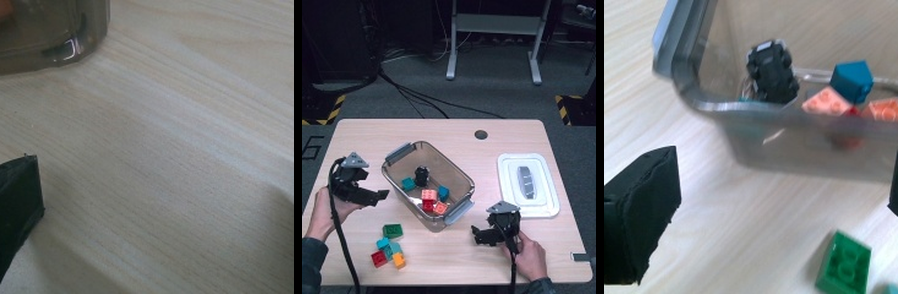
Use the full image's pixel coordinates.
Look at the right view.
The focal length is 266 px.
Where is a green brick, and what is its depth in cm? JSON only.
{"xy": [843, 261], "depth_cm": 20.8}
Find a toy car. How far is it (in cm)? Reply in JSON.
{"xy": [771, 70], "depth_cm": 25.3}
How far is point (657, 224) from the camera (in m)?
0.079
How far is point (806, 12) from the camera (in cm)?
34.5
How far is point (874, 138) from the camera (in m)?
0.136
